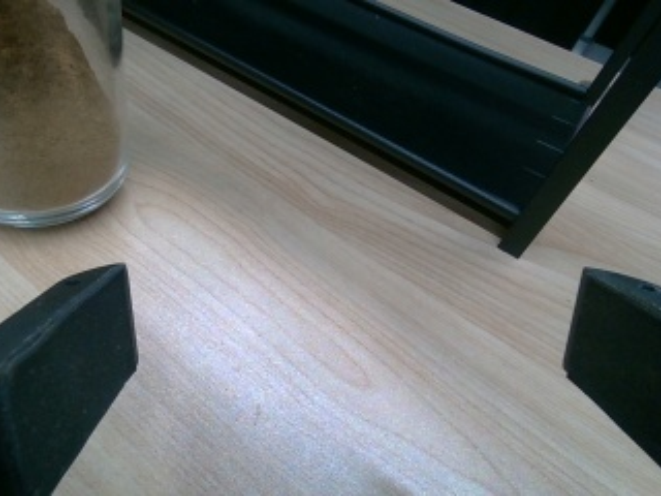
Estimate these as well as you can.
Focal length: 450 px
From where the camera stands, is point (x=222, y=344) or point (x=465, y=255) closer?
Point (x=222, y=344).

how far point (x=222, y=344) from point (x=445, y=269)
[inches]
3.8 inches.

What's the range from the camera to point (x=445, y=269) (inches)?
7.2 inches.

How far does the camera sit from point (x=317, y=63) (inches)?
10.6 inches.

